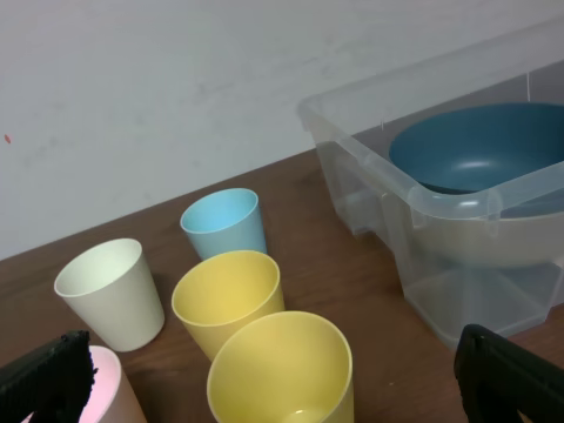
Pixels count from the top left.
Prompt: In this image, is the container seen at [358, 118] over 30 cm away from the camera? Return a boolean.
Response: true

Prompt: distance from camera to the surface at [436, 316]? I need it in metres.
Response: The surface at [436, 316] sits about 0.287 m away.

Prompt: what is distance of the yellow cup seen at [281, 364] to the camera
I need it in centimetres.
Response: Looks like 24.1 cm.

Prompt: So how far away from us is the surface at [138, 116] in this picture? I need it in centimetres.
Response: 54.7 cm or so.

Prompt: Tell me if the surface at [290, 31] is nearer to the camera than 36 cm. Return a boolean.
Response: false

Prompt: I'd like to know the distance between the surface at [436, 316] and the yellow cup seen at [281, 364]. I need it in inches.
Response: About 4.9 in.

